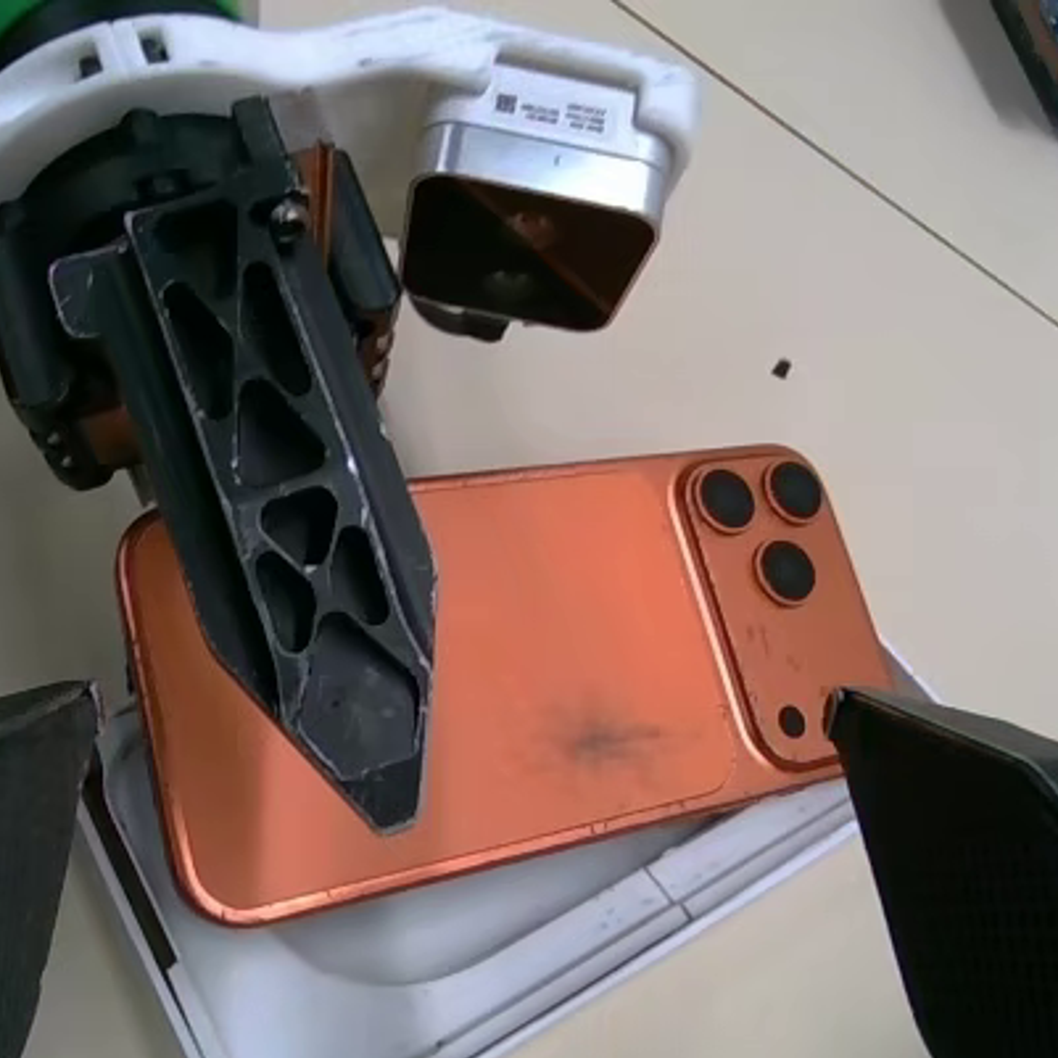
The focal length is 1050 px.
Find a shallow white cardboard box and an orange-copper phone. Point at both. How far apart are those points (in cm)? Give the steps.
Shallow white cardboard box: pixel (320, 1027), depth ≈ 19.1 cm
Orange-copper phone: pixel (655, 618), depth ≈ 20.6 cm
Offset in the image plane ≈ 10.0 cm
Depth offset = 20.6 − 19.1 = 1.5 cm
Straight-line distance = √(offset in the image plane² + depth offset²) = √(10.0² + 1.5²) = 10.1 cm
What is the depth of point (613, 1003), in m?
0.202
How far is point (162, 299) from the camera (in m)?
0.120
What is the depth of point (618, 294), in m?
0.179
